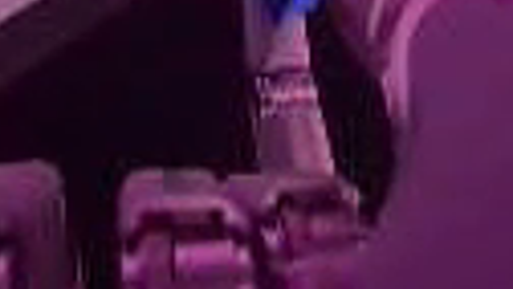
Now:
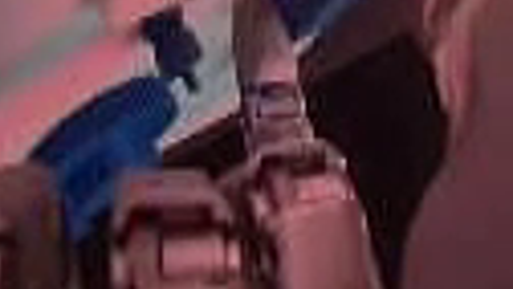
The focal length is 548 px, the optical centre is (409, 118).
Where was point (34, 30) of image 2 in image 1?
out of view
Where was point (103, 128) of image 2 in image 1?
out of view
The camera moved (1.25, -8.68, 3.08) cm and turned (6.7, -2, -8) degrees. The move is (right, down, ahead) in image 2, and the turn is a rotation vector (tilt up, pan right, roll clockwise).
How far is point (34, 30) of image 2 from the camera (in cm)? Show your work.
Match in image 1: out of view, so can't triangulate
Estimated depth ≈ 10.8 cm
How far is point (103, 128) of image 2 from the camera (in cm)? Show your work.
Match in image 1: out of view, so can't triangulate
Estimated depth ≈ 16.2 cm
